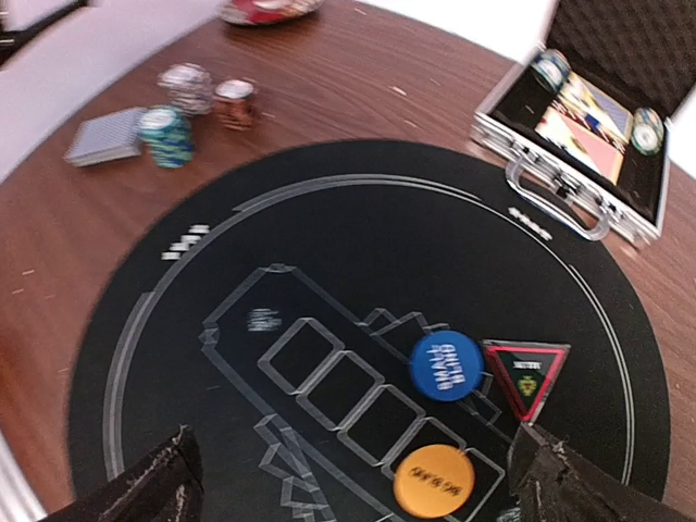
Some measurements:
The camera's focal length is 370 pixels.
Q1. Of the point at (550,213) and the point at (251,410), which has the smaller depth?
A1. the point at (251,410)

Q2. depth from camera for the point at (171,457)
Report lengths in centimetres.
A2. 7.5 centimetres

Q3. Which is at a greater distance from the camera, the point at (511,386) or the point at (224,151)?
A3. the point at (224,151)

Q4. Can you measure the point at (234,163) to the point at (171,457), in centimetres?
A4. 29.0 centimetres

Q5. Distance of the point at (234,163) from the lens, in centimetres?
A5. 32.2 centimetres

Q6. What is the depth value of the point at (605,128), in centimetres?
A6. 32.8 centimetres

